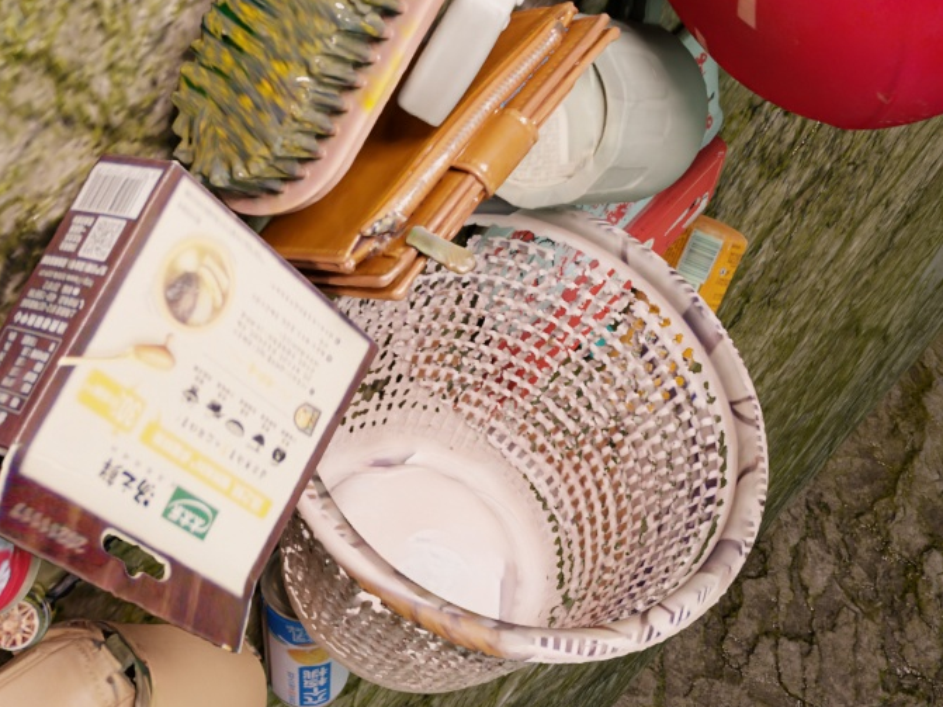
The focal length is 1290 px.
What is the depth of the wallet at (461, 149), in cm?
46.4
